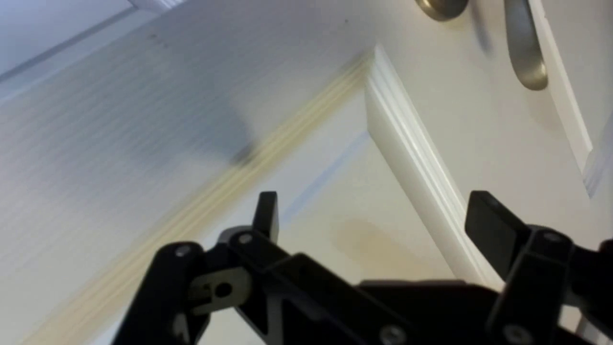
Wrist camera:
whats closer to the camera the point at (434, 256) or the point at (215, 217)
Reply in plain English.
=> Comparing how far the point at (434, 256) and the point at (215, 217) are from the camera, the nearer is the point at (215, 217).
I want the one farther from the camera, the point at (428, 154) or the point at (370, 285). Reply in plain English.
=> From the camera's viewpoint, the farther of the point at (428, 154) and the point at (370, 285) is the point at (428, 154).
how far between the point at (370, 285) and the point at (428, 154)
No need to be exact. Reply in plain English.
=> Between the point at (370, 285) and the point at (428, 154), the distance is 169 mm.
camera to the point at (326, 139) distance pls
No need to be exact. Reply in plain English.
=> The z-distance from the camera to the point at (326, 139) is 202 mm.
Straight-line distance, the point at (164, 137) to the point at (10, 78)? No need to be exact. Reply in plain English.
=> The distance of the point at (164, 137) from the point at (10, 78) is about 248 mm.
